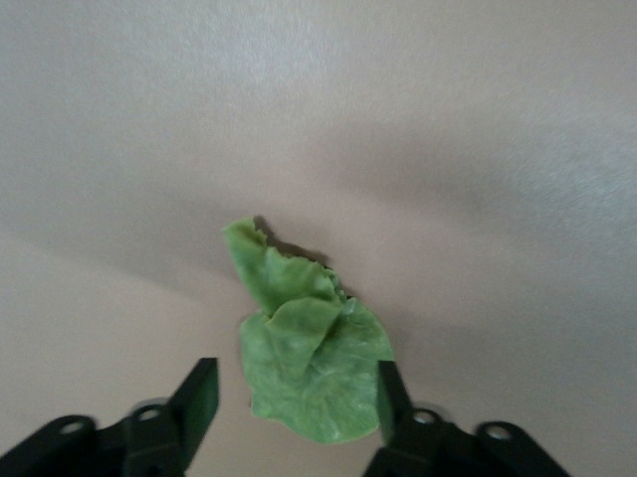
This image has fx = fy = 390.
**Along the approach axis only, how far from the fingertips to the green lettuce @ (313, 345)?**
Close to 3.6 cm.

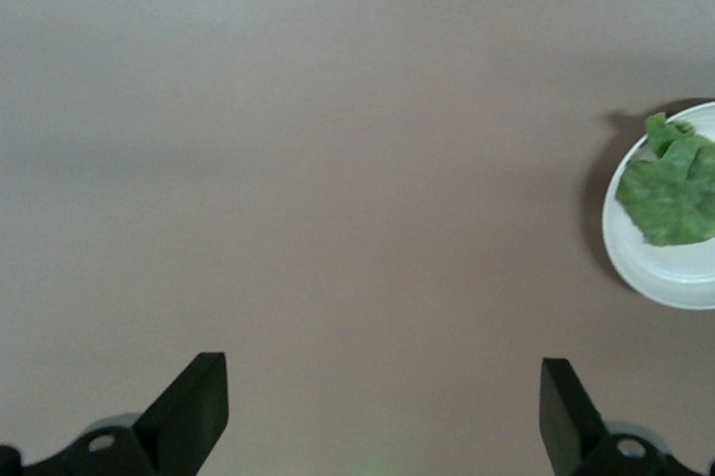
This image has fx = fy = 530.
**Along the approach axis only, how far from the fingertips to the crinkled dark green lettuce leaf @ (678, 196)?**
Close to 31.5 cm.

